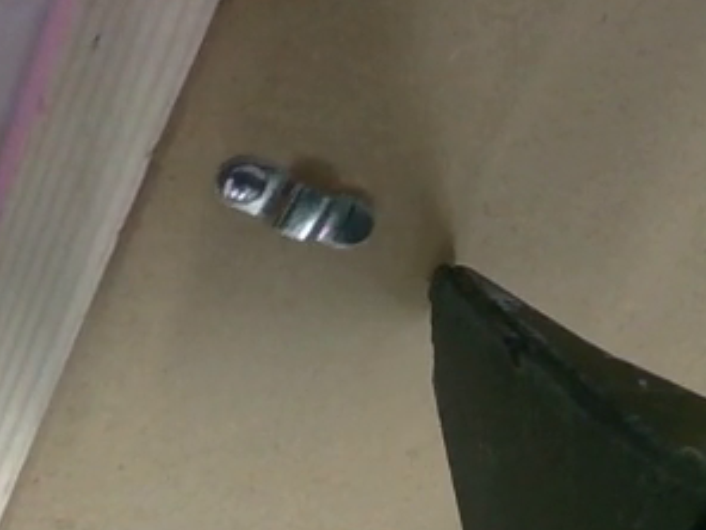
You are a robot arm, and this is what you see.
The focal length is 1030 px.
Of the two, the surface at [680, 416] and the surface at [232, 89], which one is farther back? Of the surface at [680, 416] and the surface at [232, 89], the more remote from the camera is the surface at [232, 89].
Answer this for the image: the surface at [163, 51] closer to the camera than the surface at [535, 134]? yep
Is the surface at [547, 285] nearer to the camera than the surface at [8, 280], or the other way round? In the depth comparison of the surface at [8, 280] and the surface at [547, 285], the closer one is the surface at [8, 280].
